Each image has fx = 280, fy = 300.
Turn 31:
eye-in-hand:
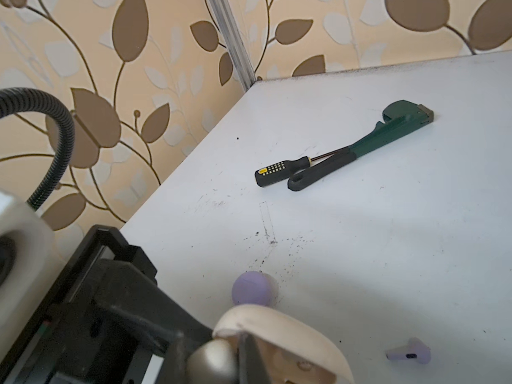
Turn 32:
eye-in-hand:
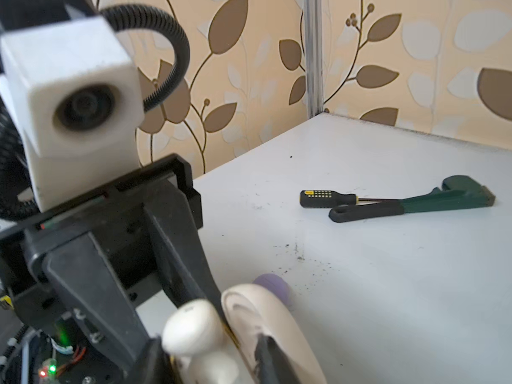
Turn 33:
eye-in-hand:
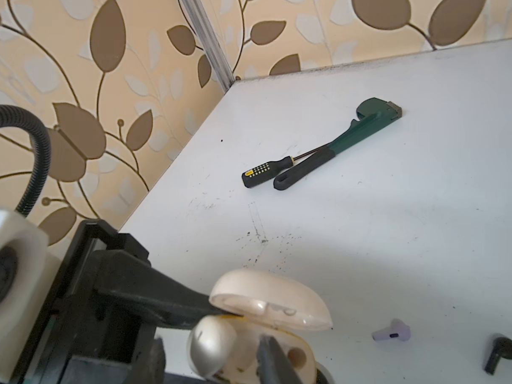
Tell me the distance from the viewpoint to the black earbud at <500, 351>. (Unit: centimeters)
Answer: The black earbud at <500, 351> sits 27 cm from the camera.
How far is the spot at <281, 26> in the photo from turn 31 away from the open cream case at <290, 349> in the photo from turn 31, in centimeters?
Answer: Measured point to point, the spot at <281, 26> in the photo from turn 31 and the open cream case at <290, 349> in the photo from turn 31 are 76 cm apart.
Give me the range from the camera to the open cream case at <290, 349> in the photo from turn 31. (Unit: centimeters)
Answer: The estimated depth of the open cream case at <290, 349> in the photo from turn 31 from the camera is 10 cm.
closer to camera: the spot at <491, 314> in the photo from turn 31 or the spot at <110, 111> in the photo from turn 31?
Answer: In the comparison between the spot at <491, 314> in the photo from turn 31 and the spot at <110, 111> in the photo from turn 31, the closer to the camera is the spot at <491, 314> in the photo from turn 31.
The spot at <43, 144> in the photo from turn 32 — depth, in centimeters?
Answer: The spot at <43, 144> in the photo from turn 32 appears at a camera distance of 7 cm.
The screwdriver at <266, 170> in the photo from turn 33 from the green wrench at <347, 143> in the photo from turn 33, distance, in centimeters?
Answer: The screwdriver at <266, 170> in the photo from turn 33 and the green wrench at <347, 143> in the photo from turn 33 sit about 13 cm from each other.
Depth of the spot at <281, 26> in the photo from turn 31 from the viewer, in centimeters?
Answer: The spot at <281, 26> in the photo from turn 31 is at a depth of 72 cm.
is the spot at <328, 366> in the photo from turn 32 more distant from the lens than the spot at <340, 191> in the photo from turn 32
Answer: no
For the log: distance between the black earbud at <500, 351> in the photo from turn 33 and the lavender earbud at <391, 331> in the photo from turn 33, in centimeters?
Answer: The straight-line distance between the black earbud at <500, 351> in the photo from turn 33 and the lavender earbud at <391, 331> in the photo from turn 33 is 8 cm.
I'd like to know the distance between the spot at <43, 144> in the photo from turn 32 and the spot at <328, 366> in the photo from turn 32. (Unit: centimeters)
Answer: As the crow flies, the spot at <43, 144> in the photo from turn 32 to the spot at <328, 366> in the photo from turn 32 is 33 cm.
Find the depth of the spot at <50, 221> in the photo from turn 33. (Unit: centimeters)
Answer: The camera's distance to the spot at <50, 221> in the photo from turn 33 comes out to 53 cm.
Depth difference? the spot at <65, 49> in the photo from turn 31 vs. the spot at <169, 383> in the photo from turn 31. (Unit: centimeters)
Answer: How much farther the spot at <65, 49> in the photo from turn 31 is than the spot at <169, 383> in the photo from turn 31 from the camera: 43 cm.
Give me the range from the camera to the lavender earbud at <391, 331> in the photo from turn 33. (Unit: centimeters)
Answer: The camera's distance to the lavender earbud at <391, 331> in the photo from turn 33 comes out to 30 cm.
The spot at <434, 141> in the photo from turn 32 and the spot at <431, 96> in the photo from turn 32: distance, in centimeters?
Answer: The direct distance between the spot at <434, 141> in the photo from turn 32 and the spot at <431, 96> in the photo from turn 32 works out to 10 cm.
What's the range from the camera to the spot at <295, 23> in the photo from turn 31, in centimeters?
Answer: The range from the camera to the spot at <295, 23> in the photo from turn 31 is 70 cm.
